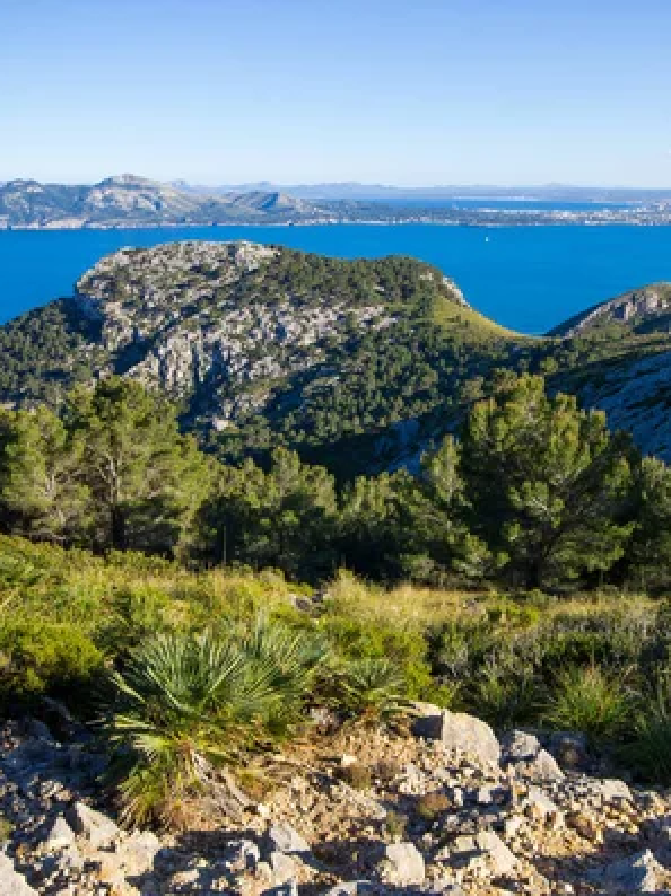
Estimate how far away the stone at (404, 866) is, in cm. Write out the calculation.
Endpoints: (378, 866), (425, 866)
Physical span ≈ 27.2 cm
Apparent span = 425 − 378 = 47 px
Focal length ≈ 760 px
Depth = focal length × physical span ÷ apparent span = 760 × 27.2 ÷ 47 = 439.8 cm
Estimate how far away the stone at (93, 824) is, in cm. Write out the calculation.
Endpoints: (68, 808), (115, 841)
Physical span ≈ 34.5 cm
Apparent span = √((115 − 68)² + (841 − 808)²) = 57 px
Depth = focal length × physical span ÷ apparent span = 760 × 34.5 ÷ 57 = 460.0 cm
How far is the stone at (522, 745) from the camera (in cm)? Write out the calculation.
Endpoints: (502, 747), (543, 747)
Physical span ≈ 33.7 cm
Apparent span = 543 − 502 = 41 px
Depth = focal length × physical span ÷ apparent span = 760 × 33.7 ÷ 41 = 624.7 cm
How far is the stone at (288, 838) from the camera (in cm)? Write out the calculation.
Endpoints: (273, 823), (302, 853)
Physical span ≈ 25.3 cm
Apparent span = √((302 − 273)² + (853 − 823)²) = 42 px
Depth = focal length × physical span ÷ apparent span = 760 × 25.3 ÷ 42 = 457.8 cm
